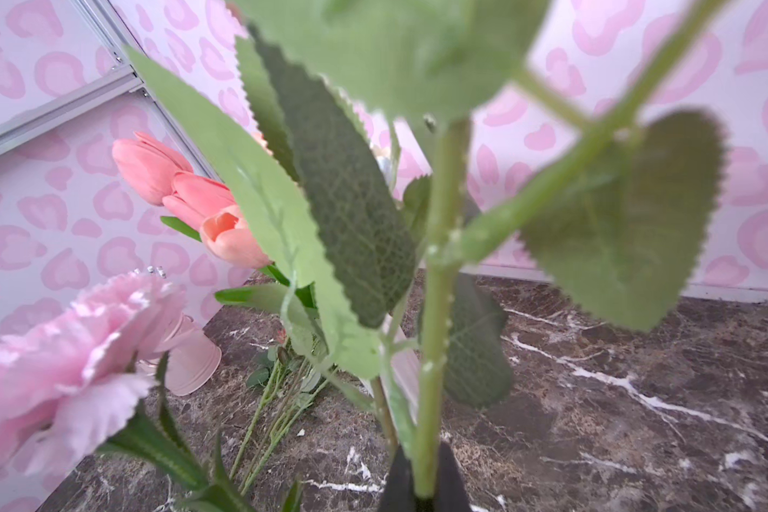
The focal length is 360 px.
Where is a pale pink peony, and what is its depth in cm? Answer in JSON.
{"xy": [54, 391], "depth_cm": 9.6}
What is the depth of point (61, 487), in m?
0.546
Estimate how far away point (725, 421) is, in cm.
33.2
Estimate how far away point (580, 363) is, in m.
0.416
